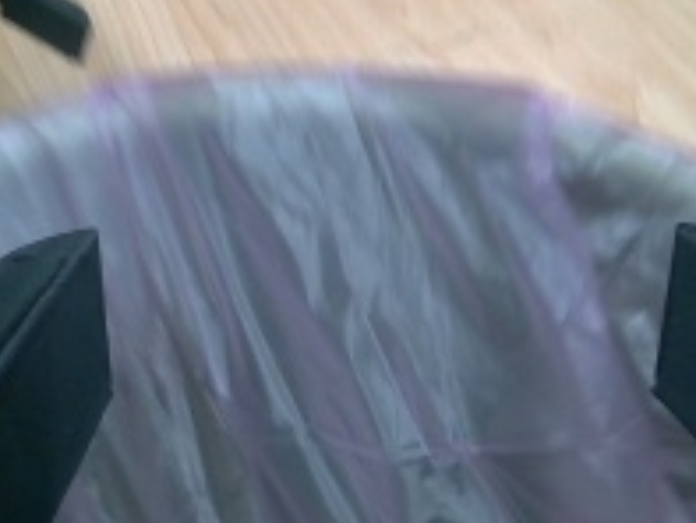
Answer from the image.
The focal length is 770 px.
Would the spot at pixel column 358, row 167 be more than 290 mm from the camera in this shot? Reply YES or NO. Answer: NO
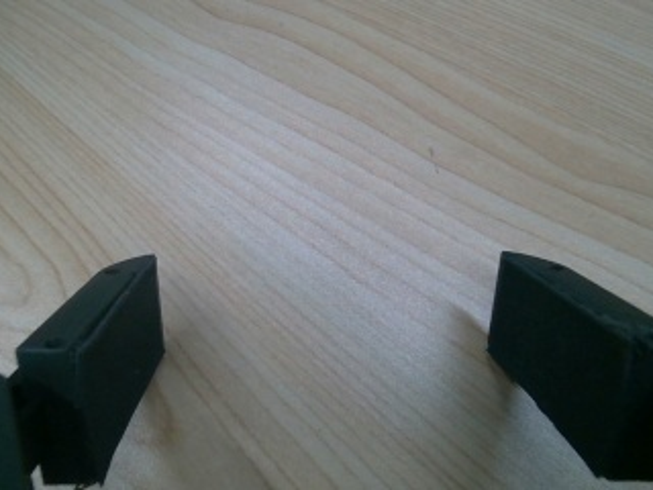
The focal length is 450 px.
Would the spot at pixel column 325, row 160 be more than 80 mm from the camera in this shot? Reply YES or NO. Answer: YES
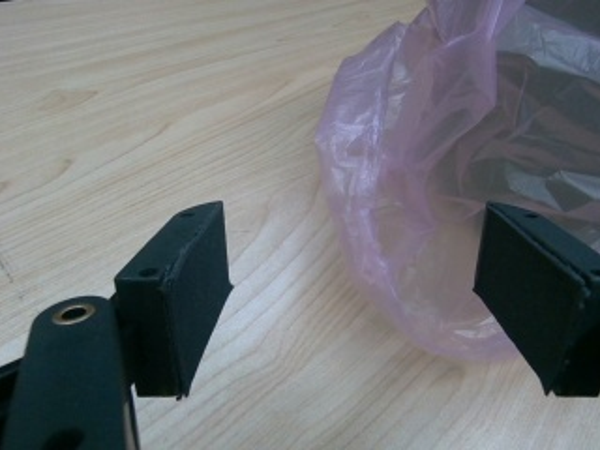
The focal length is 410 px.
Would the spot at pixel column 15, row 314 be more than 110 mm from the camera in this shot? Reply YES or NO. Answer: YES
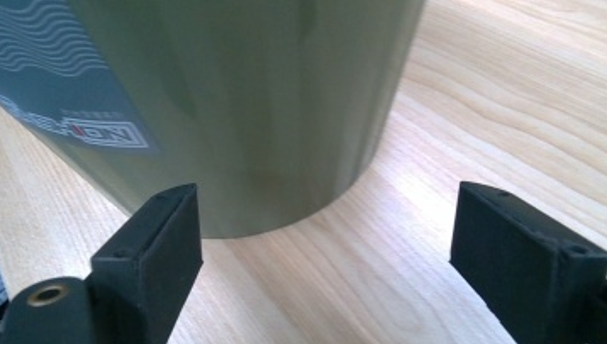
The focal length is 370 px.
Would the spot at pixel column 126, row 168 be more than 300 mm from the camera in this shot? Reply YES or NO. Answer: NO
